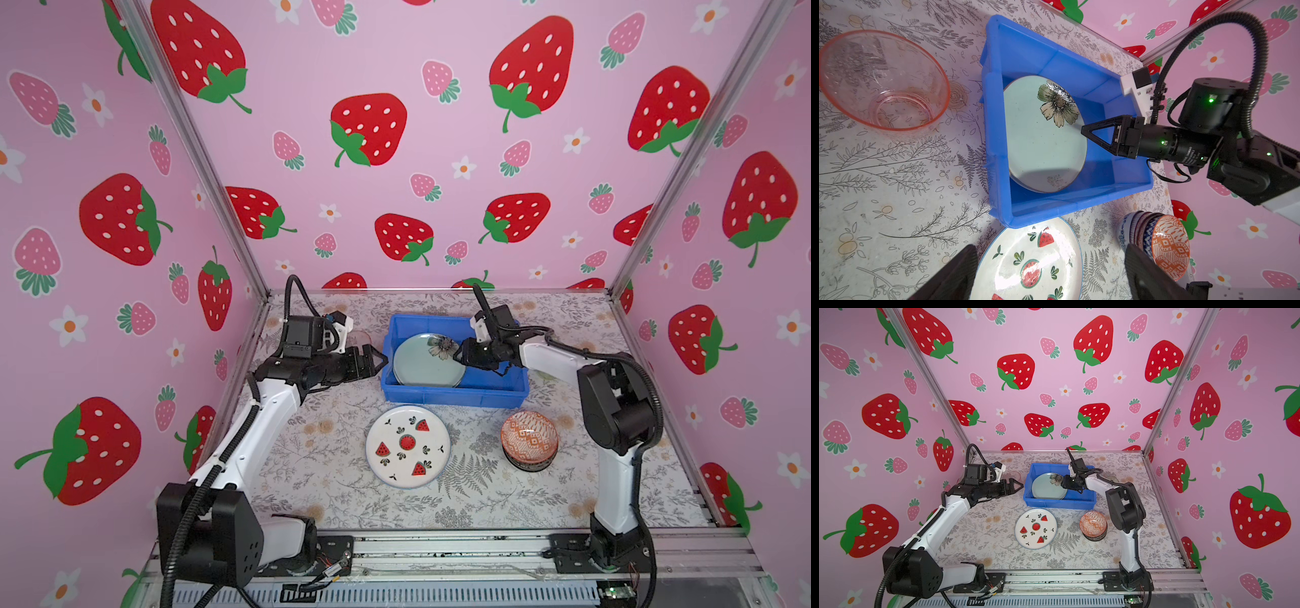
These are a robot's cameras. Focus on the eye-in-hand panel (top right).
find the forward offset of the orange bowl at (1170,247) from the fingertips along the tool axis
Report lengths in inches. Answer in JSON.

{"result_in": 7.7}

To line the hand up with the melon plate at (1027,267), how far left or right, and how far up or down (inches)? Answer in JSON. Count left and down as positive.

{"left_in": 1.6, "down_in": 7.5}

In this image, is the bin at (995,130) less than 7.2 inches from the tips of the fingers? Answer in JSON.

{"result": true}

